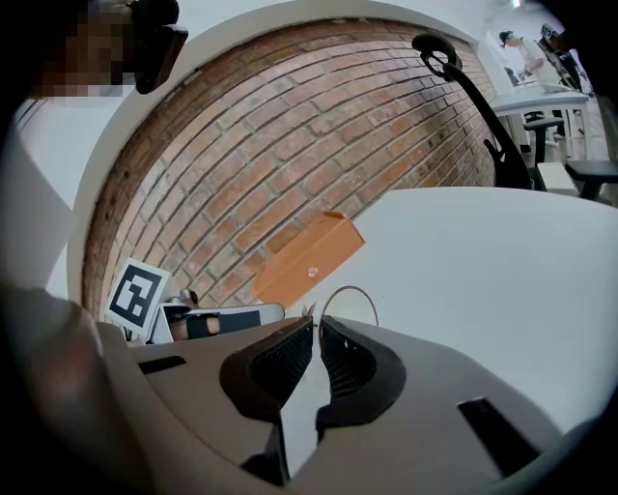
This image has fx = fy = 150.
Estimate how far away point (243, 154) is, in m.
0.32
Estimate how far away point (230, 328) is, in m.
0.12
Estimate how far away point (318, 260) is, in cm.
28.0
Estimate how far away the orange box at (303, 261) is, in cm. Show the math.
Actual size ≈ 23.9 cm
Edges: (260, 298), (351, 221)
Size in pixels = √((351 − 260)² + (298 − 221)²) = 119 px
Depth = focal length × actual size ÷ size in pixels = 150 × 23.9 ÷ 119 = 30.1 cm
